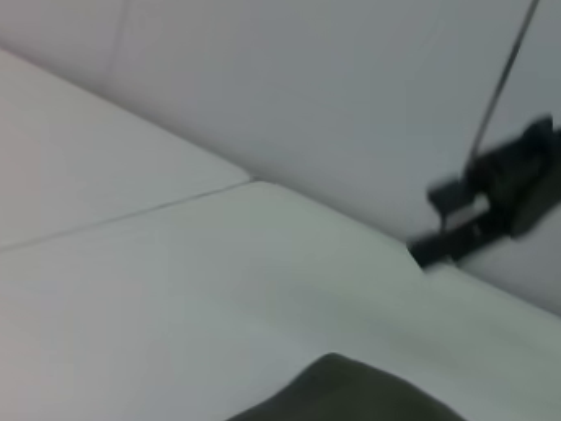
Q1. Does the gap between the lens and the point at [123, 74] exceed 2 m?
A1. No

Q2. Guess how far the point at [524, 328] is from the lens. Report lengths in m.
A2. Roughly 0.805 m from the viewpoint.

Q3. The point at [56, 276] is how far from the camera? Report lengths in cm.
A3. The depth is 63.4 cm.

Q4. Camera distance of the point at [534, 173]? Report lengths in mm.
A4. Estimated at 570 mm.

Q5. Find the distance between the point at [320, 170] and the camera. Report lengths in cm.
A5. Close to 95.2 cm.

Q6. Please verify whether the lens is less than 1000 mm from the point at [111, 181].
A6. Yes

